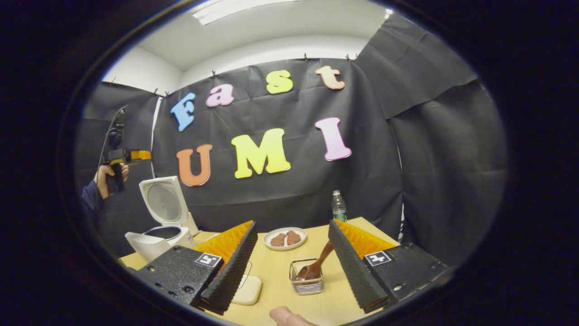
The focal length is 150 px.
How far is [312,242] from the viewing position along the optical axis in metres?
0.547

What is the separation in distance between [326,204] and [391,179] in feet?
1.576

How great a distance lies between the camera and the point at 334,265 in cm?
35.1

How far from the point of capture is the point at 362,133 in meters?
0.839

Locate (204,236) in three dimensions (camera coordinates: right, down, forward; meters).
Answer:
(-0.523, 0.487, 0.672)

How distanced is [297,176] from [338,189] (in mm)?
260

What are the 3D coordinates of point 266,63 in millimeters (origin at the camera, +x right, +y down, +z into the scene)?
(-203, -995, 951)

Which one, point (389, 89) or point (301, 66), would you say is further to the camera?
point (301, 66)

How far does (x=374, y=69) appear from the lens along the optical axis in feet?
2.344

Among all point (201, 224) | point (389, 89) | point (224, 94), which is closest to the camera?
point (389, 89)

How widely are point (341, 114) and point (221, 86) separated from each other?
96.8 centimetres

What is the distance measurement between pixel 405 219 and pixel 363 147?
709 mm

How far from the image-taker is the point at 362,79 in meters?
0.859

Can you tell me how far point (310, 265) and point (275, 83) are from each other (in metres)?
1.176

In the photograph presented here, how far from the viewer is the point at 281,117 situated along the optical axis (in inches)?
35.73

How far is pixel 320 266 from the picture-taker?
0.264 m

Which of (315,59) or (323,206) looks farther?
(315,59)

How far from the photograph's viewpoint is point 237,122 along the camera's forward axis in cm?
91.4

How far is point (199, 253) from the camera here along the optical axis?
6.7cm

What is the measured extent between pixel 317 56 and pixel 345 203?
1392 mm

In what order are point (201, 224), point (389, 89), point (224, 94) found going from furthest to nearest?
1. point (224, 94)
2. point (201, 224)
3. point (389, 89)

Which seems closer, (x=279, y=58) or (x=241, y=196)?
(x=241, y=196)

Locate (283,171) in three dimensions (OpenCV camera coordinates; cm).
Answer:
(-4.1, 4.3, 86.5)
